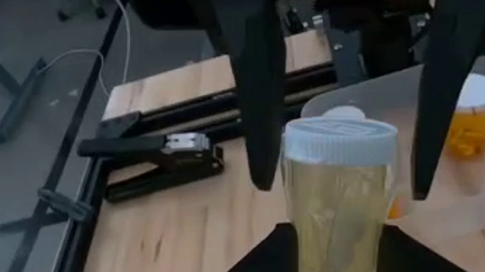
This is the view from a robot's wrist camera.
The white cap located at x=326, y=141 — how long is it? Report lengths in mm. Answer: 28 mm
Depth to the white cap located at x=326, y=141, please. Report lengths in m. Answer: 0.106 m
